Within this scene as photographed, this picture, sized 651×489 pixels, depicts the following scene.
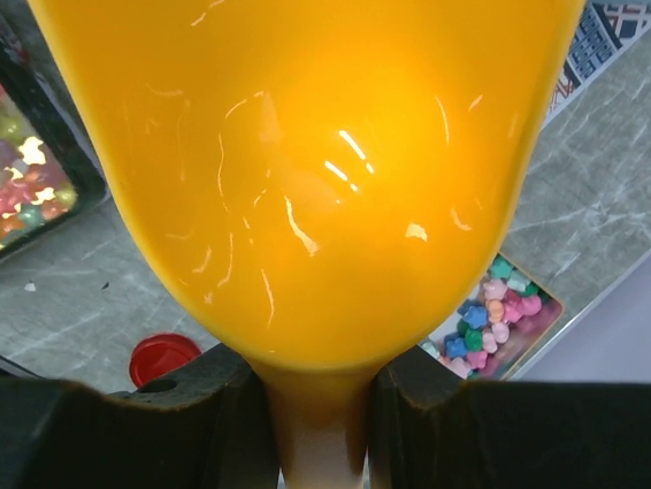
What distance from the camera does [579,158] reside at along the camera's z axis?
0.402 meters

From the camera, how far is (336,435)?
9.6 centimetres

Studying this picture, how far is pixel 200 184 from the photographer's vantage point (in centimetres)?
6.9

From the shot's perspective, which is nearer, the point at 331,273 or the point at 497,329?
the point at 331,273

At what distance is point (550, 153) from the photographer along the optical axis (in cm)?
39.7

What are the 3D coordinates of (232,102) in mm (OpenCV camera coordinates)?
(-13, -20, 66)

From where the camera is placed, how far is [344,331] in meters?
0.072

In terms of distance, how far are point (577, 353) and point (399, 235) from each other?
19.89 inches

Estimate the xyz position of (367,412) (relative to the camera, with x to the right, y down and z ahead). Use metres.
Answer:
(0.009, 0.034, 0.092)

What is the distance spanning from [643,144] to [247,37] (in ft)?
1.519

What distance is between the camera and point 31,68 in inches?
12.96

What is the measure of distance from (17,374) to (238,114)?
456 mm

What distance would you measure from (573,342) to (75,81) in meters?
0.537

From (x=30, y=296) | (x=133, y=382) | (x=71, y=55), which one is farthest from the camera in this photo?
(x=133, y=382)

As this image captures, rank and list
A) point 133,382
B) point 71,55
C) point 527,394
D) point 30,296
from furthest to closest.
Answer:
point 133,382
point 30,296
point 71,55
point 527,394

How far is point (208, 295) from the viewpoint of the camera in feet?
0.237

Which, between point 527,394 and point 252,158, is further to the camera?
point 252,158

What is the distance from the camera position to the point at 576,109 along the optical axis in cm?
38.5

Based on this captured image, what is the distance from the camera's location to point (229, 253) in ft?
0.231

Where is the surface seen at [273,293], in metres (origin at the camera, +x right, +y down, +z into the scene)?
(-0.008, 0.008, 0.071)

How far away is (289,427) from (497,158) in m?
0.068

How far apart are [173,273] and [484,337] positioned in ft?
1.351

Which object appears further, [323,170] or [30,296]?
[30,296]
